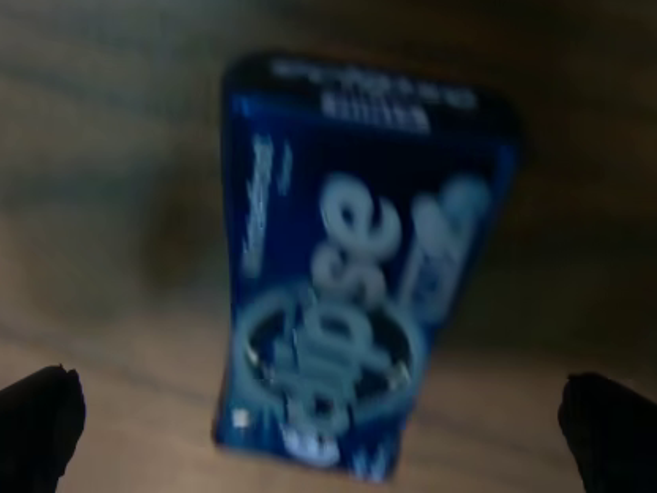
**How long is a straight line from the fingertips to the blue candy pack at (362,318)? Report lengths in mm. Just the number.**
20

